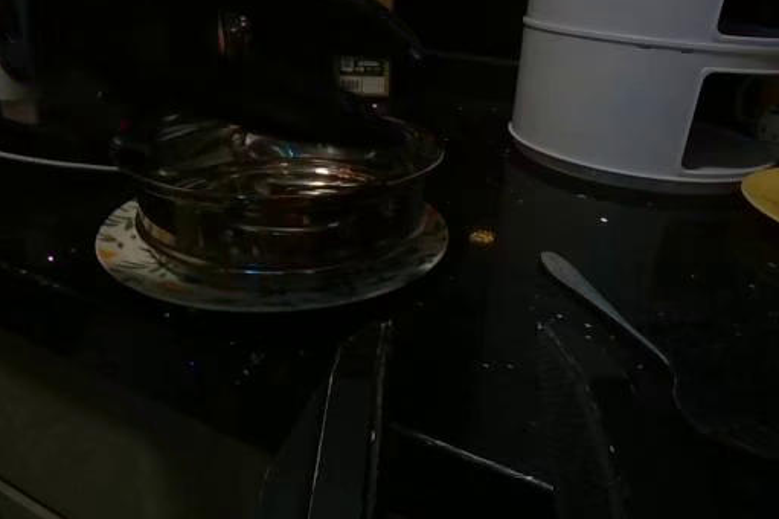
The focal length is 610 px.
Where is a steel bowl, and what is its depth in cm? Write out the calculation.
Location: (307, 217)
Edge pixels: (139, 193), (424, 201)
Size in the image = sqrt((424 - 139)^2 + (201 - 193)^2) = 285 px
True size ≈ 14.3 cm
Depth = focal length * true size / size in the image = 610 * 14.3 / 285 = 30.6 cm
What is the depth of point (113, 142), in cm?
31.3
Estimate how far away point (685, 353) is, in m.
0.274
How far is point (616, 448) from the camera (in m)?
0.075
